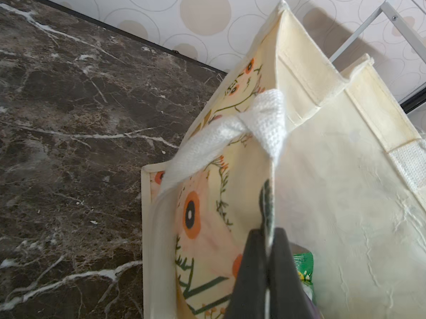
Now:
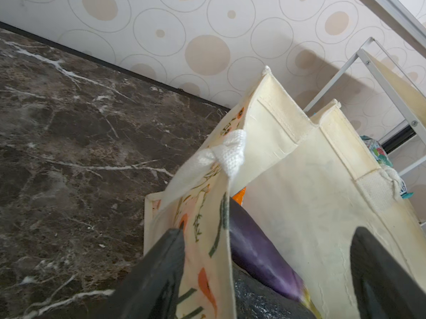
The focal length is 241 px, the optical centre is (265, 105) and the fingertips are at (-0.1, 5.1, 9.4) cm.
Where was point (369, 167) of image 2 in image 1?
[406, 137]
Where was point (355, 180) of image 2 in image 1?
[387, 153]
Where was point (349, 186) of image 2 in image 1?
[378, 159]
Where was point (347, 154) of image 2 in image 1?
[378, 122]
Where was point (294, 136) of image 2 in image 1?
[315, 95]
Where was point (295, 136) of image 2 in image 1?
[317, 96]
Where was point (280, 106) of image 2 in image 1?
[300, 56]
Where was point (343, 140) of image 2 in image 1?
[375, 105]
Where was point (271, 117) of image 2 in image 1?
[286, 71]
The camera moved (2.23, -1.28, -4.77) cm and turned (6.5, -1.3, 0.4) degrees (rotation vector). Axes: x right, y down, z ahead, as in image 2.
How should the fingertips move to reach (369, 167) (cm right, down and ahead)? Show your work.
Same point in image 1: (406, 137)
Lens distortion: small
Without the rotation = (406, 137) rotated by (-6.5, 1.3, -0.4) degrees = (417, 165)
Shift in x = 417 − 369 = 48 px
Pixels from centre = 417 − 265 = 152 px
Depth = (focal length × move right − pixels from centre × move ahead) ÷ shift = (241 × 2.23 − 152 × (-4.77)) ÷ 48 = (537.43 − (-725.04)) ÷ 48 = 1262.47 ÷ 48 = 26.3 cm
Right of the camera ≈ 11.4 cm
Down from the camera ≈ 6.3 cm
From the fingertips = (right, down, depth) − fingertips = (11.4, 6.3, 26.3) − (-0.1, 5.1, 9.4) = (11.5, 1.2, 16.9) cm
Between the fingers? no
